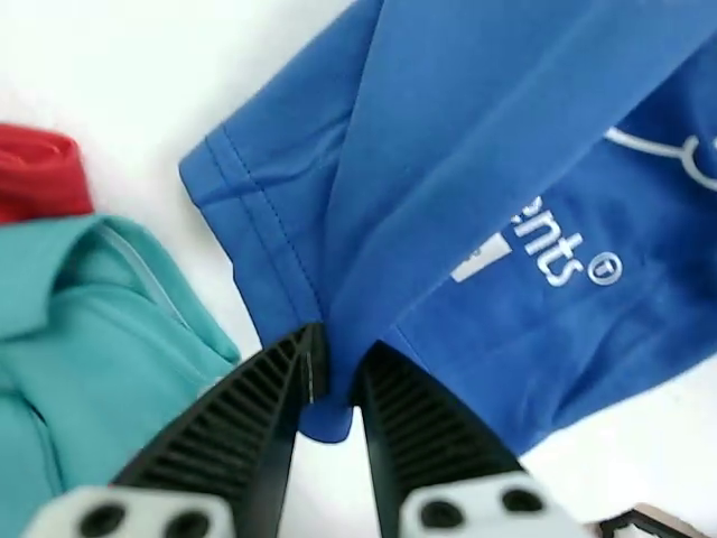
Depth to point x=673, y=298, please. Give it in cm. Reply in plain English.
Point x=673, y=298 appears at a camera distance of 19.9 cm.

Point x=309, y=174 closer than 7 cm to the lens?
No

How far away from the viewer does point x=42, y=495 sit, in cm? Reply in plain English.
Point x=42, y=495 has a depth from the camera of 18.1 cm.

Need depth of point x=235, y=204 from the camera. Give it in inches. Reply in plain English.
From where the picture was taken, point x=235, y=204 is about 6.5 in away.

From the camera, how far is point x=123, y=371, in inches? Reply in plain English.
Point x=123, y=371 appears at a camera distance of 7.6 in.

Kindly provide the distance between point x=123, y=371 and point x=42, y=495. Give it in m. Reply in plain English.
The distance of point x=123, y=371 from point x=42, y=495 is about 0.050 m.

